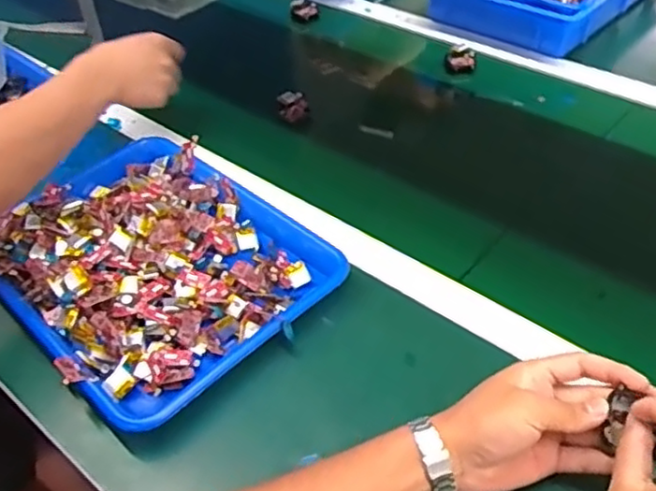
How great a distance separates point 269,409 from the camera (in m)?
0.542

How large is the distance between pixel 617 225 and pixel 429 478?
1.005 metres

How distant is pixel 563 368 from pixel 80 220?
0.454 m

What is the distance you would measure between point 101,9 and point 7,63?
2.537ft

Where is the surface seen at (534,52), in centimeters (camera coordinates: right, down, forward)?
(28.2, -26.3, 91.6)

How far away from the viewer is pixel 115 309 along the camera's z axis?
0.570 metres

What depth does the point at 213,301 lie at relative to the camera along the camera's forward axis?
59.0 centimetres

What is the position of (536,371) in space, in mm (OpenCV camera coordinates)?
(143, 87, 456)

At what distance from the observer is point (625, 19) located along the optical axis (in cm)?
99.6

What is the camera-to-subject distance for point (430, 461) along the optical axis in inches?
16.84

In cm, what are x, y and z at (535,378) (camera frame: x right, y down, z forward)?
(14.2, 9.1, 45.5)

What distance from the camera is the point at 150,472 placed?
501mm

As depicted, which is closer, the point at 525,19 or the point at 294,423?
the point at 294,423

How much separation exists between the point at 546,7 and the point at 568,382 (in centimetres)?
59.8

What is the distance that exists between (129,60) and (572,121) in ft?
1.948

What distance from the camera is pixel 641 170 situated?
4.125 ft

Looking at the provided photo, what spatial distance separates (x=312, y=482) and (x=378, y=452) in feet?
0.157

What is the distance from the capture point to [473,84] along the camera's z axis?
0.958 metres

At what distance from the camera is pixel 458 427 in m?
0.432

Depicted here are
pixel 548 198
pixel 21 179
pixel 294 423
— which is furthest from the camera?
pixel 548 198

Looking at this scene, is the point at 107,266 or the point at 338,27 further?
the point at 338,27

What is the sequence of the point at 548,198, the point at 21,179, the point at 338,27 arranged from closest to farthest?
the point at 21,179 → the point at 338,27 → the point at 548,198

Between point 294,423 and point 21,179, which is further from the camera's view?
point 21,179
